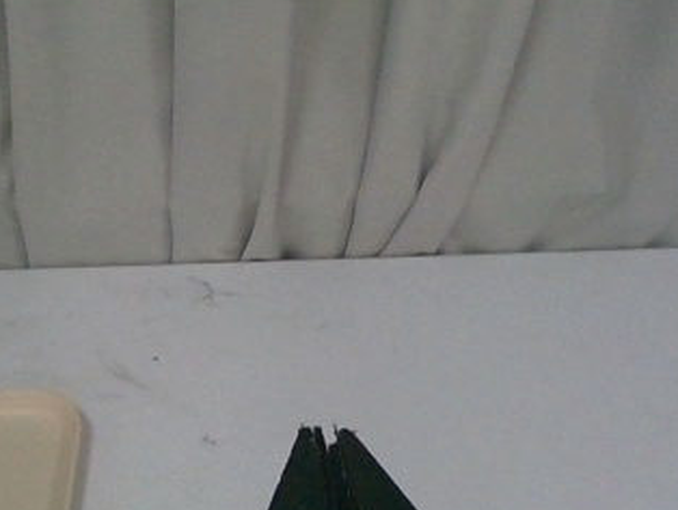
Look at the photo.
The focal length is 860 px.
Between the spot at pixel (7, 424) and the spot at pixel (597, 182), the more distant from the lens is the spot at pixel (597, 182).
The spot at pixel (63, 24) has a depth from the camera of 18.7 inches.
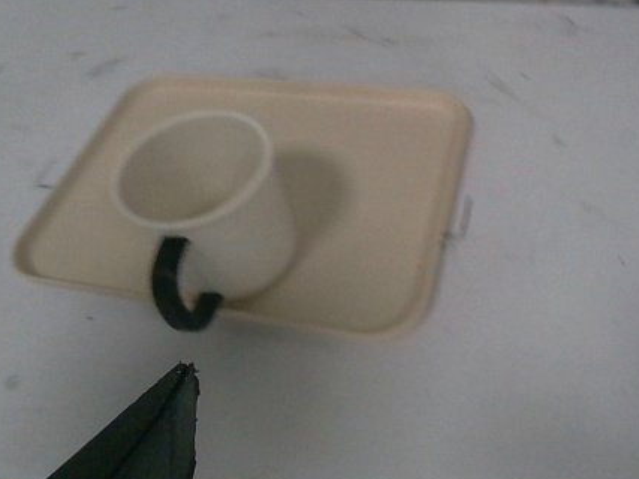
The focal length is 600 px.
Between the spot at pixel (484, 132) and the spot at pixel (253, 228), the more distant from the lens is the spot at pixel (484, 132).
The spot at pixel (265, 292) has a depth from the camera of 15.5 inches.
